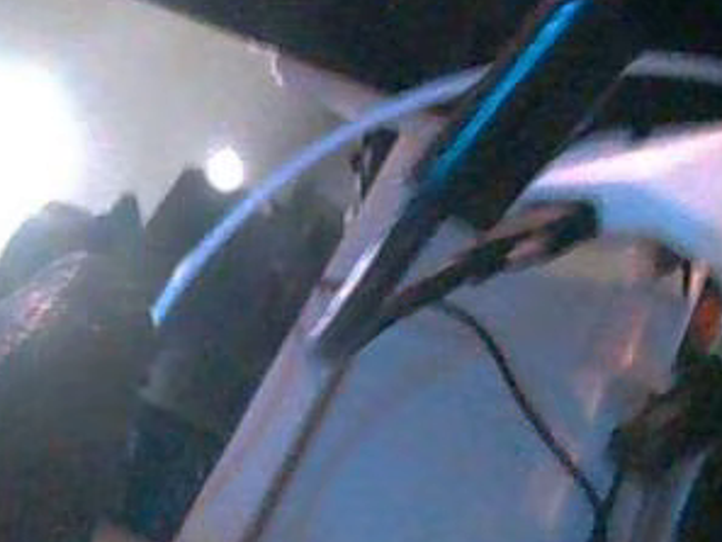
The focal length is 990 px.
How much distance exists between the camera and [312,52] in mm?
612

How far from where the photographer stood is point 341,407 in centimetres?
63.2

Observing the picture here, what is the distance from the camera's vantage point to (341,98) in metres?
0.631

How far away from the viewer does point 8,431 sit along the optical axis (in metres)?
0.075

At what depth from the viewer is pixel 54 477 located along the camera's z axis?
80 mm
